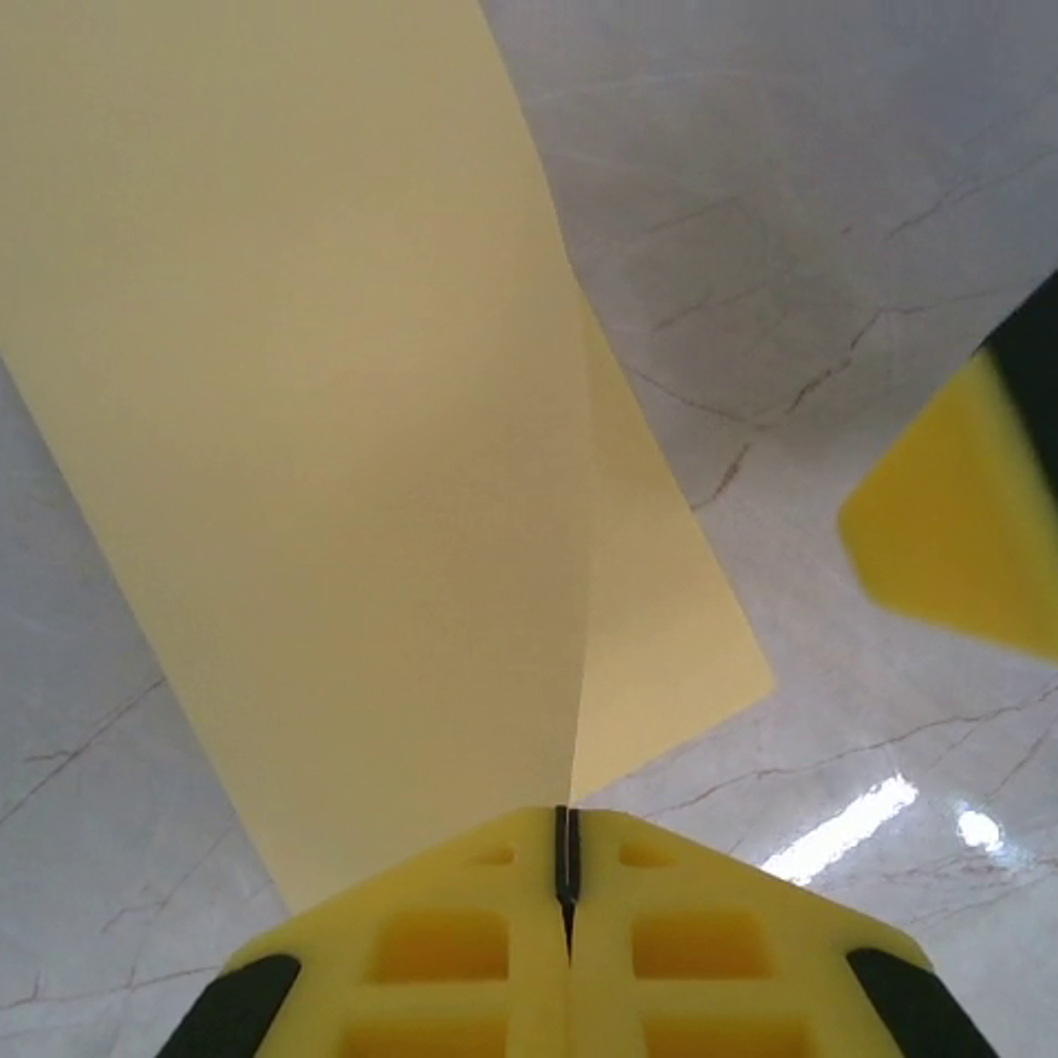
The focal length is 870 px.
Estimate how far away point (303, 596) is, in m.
0.152
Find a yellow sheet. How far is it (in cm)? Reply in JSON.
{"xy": [250, 236], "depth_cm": 15.5}
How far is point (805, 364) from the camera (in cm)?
17.0
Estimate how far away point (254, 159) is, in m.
0.156
